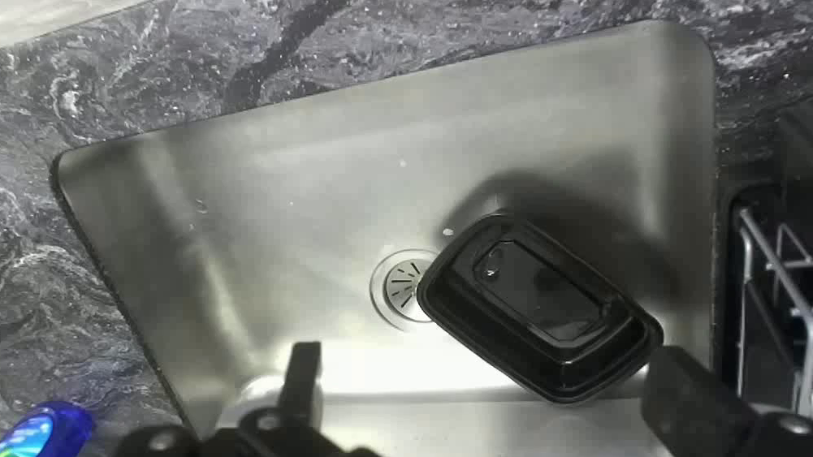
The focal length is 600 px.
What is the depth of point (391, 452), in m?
0.657
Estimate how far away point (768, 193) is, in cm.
34.0
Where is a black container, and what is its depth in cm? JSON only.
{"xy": [516, 297], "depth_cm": 63.7}
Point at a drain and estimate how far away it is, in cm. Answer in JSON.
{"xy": [400, 269], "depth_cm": 67.1}
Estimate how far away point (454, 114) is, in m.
0.554
